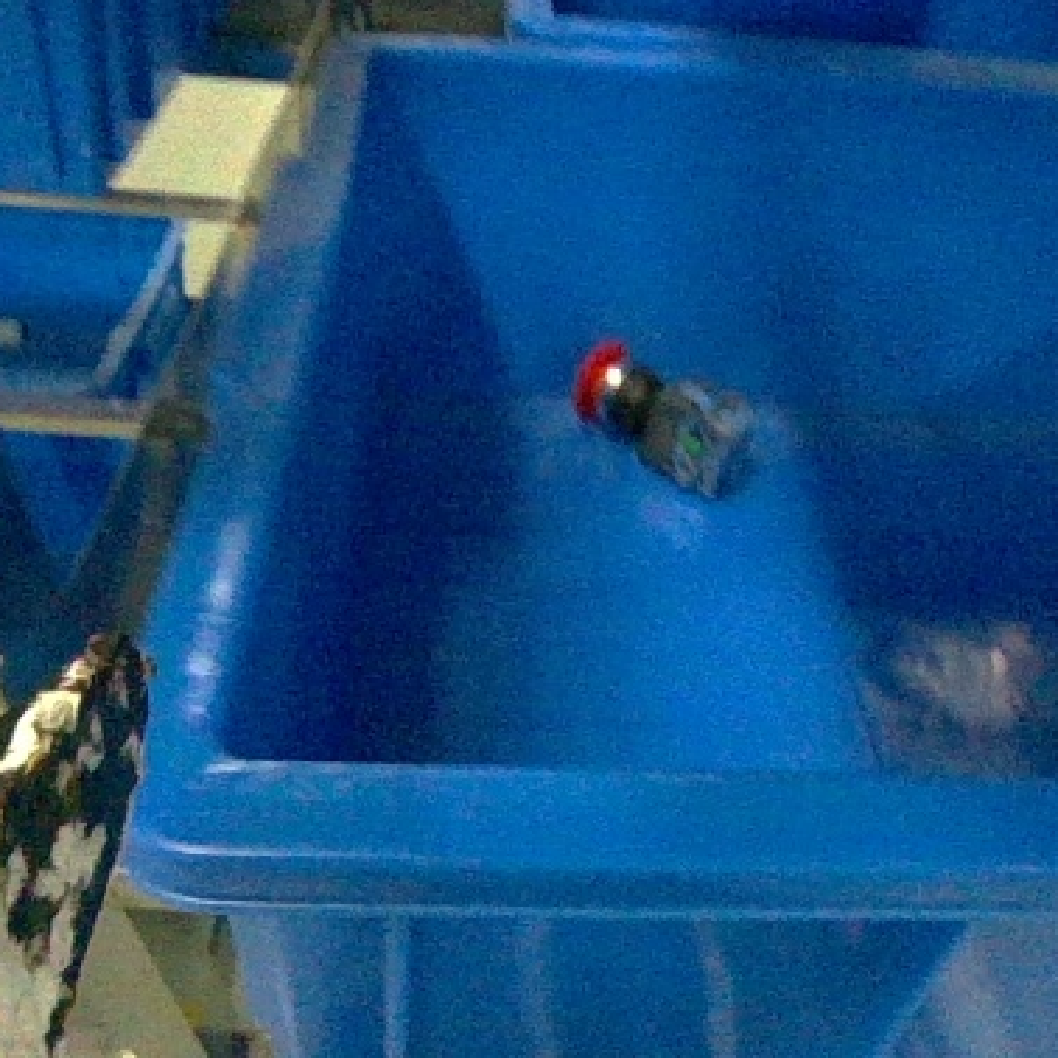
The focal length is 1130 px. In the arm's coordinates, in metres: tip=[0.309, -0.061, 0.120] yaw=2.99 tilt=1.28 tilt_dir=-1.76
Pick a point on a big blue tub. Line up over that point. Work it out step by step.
Big blue tub: at (407, 589)
Spot straight below the gripper: below the picture
Gap right in the picture ≈ -0.026 m
Gap up in the picture ≈ 0.192 m
Picture right, in the arm's axes = (cos(yaw), sin(yaw)) = (cos(2.99), sin(2.99)) = (-0.989, 0.151)
Picture up, in the arm's axes = (-sin(yaw), cos(yaw)) = (-0.151, -0.989)
Move = gap right * picture right + gap up * picture up = -0.026 * (-0.989, 0.151) + 0.192 * (-0.151, -0.989) = (-0.003, -0.194) m
Target = tip + move = (0.309, -0.061) + (-0.003, -0.194) = (0.306, -0.255) m
Distance to move = sqrt((-0.003)^2 + (-0.194)^2) = 0.194 m
Lined up before the move (within 0.02 m)? 0.194 >= 0.02, so no
